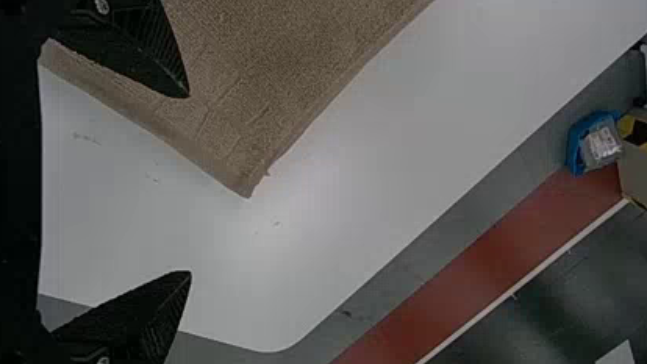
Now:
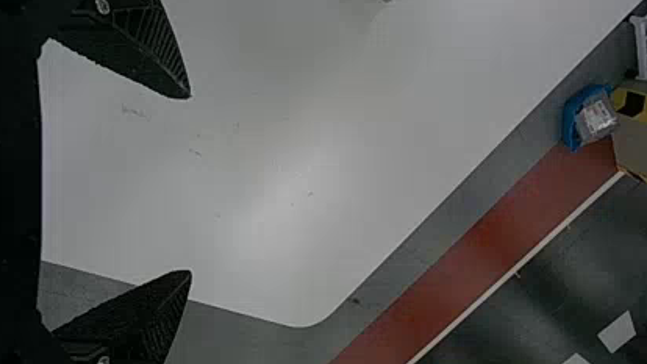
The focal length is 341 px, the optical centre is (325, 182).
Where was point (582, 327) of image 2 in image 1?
[578, 353]
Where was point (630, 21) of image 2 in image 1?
[641, 49]
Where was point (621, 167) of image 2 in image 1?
[625, 195]
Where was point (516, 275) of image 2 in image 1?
[513, 297]
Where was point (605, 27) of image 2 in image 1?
[594, 69]
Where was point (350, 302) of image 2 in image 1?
[340, 313]
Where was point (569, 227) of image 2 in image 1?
[570, 251]
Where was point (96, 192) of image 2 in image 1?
[46, 215]
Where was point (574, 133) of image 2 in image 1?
[578, 158]
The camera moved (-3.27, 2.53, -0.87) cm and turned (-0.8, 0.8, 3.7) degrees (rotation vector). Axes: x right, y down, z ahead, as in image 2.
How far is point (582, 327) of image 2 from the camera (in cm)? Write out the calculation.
In image 1: (578, 353)
Lens distortion: small
Corrected for the turn = (578, 353) rotated by (0.8, -0.8, -3.7) degrees = (579, 329)
Parallax in x = 579 − 582 = -3 px, too small to triangulate
Estimated depth ≈ 401.3 cm
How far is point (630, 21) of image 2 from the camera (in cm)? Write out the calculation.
In image 1: (641, 49)
Lens distortion: small
Corrected for the turn = (641, 49) rotated by (0.8, -0.8, -3.7) degrees = (625, 25)
Parallax in x = 625 − 630 = -5 px, too small to triangulate
Estimated depth ≈ 153.8 cm
